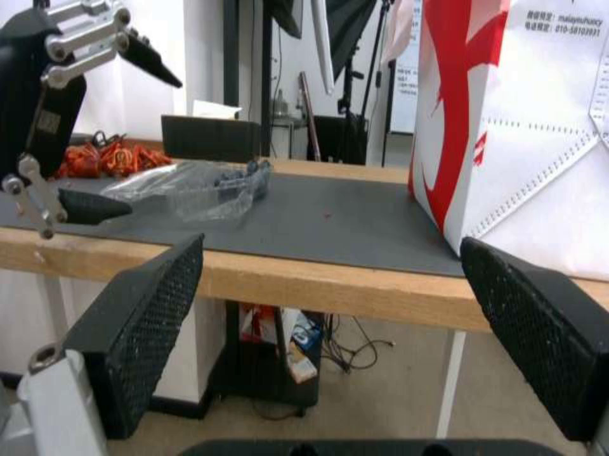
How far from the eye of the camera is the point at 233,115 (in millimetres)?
767

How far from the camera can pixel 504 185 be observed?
10.55 inches

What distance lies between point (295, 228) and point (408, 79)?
2.481 metres

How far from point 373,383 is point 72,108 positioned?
1347 millimetres

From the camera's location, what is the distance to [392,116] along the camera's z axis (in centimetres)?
257.1

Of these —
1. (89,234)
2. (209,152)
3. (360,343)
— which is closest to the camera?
(89,234)

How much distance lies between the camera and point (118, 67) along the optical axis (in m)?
0.880

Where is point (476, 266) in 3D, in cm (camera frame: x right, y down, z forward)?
(6.1, 1.0, 10.8)

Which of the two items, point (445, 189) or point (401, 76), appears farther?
point (401, 76)

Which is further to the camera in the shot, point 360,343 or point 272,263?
point 360,343

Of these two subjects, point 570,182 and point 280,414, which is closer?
point 570,182

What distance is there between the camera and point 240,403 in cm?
119.9

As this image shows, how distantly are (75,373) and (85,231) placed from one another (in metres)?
0.292

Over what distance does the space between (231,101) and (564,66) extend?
2.997ft

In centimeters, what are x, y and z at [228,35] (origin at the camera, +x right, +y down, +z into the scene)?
(-24.4, -46.1, 96.3)

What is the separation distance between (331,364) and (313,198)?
107.6 centimetres

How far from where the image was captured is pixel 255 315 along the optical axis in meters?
1.360

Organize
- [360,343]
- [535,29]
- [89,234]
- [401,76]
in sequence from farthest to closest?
[401,76], [360,343], [89,234], [535,29]

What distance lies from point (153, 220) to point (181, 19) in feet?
2.269

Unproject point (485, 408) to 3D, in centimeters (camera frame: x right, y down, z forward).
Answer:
(74.4, 55.2, 125.9)

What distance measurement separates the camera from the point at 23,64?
18.2 cm

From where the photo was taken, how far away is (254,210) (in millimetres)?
395

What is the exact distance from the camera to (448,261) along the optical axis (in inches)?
11.27
